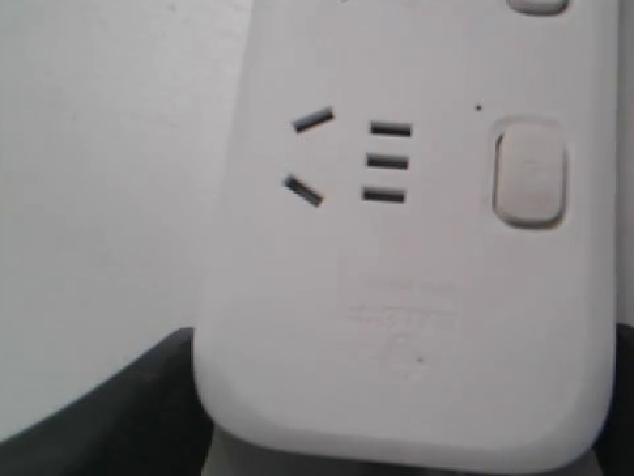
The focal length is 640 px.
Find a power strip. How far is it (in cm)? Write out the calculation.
Position in the image: (409, 302)
Opposite edges: (221, 204), (613, 208)
Size in pixels = √((613 - 221)² + (208 - 204)²) = 392 px
Physical size ≈ 7.0 cm
Distance from the camera = focal length · physical size / size in pixels = 640 · 7.0 / 392 = 11.4 cm
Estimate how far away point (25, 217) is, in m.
0.144
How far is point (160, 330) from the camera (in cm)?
13.6
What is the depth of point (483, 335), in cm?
10.4
